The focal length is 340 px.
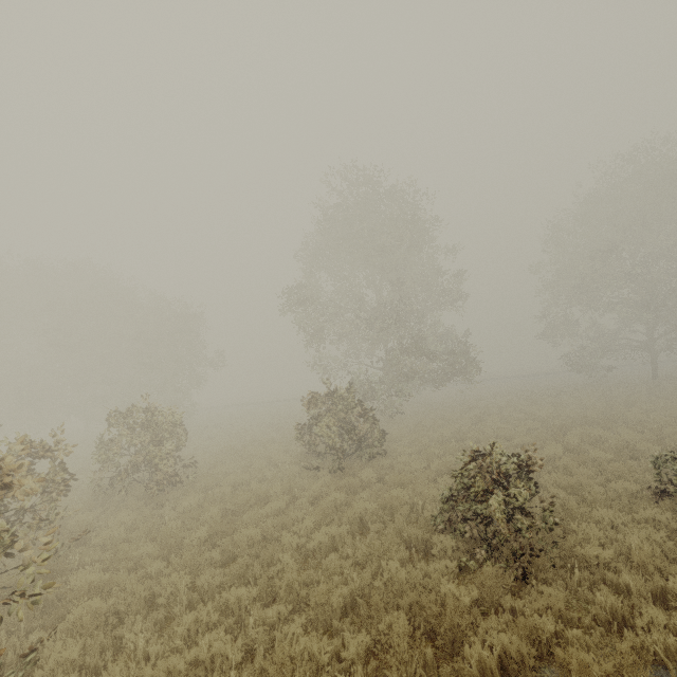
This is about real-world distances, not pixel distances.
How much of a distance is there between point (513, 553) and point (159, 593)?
659 cm

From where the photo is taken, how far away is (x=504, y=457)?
686 cm

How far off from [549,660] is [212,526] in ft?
23.2

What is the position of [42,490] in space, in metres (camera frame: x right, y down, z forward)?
(-7.01, 3.60, 8.02)

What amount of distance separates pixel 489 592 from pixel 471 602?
15.9 inches

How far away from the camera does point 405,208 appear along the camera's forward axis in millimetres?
23406

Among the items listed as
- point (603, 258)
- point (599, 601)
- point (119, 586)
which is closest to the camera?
point (599, 601)

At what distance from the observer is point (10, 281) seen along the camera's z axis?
31.2m

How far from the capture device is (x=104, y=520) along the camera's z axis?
10305 millimetres

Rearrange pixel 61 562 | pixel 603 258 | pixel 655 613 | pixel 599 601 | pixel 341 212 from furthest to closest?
1. pixel 603 258
2. pixel 341 212
3. pixel 61 562
4. pixel 599 601
5. pixel 655 613

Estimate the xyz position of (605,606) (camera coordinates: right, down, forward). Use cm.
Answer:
(395, 397, 501)

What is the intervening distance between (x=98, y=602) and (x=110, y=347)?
33.1 metres

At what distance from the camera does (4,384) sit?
3075cm

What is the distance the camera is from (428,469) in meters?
11.6

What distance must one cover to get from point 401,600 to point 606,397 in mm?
24288

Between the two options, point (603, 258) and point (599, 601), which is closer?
point (599, 601)

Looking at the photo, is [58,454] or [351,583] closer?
[351,583]

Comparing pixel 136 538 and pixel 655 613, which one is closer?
pixel 655 613

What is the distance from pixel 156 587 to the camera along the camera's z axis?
6512mm

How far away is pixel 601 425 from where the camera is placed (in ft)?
48.5

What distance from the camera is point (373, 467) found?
12898mm
